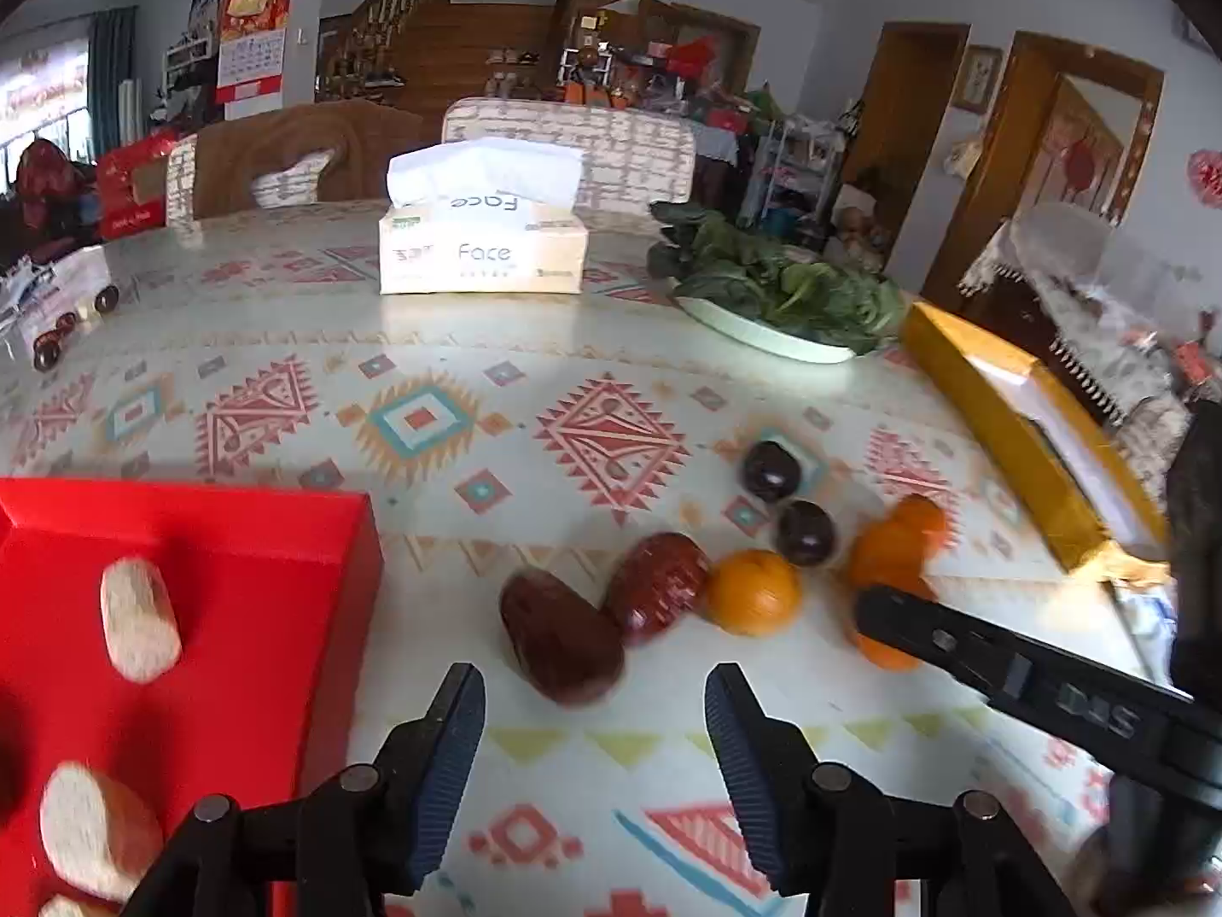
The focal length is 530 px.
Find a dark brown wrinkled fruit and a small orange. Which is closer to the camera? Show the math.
Dark brown wrinkled fruit: at (566, 646), depth ≈ 13.9 cm
Small orange: at (751, 588), depth ≈ 16.3 cm
Compare the depths: 13.9 < 16.3
Closer: dark brown wrinkled fruit
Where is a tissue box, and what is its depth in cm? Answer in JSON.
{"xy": [500, 242], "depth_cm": 29.6}
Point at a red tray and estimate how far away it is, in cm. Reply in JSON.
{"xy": [272, 576], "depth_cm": 16.2}
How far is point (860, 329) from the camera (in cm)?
31.6
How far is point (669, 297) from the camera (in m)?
0.372
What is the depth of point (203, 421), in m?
0.211
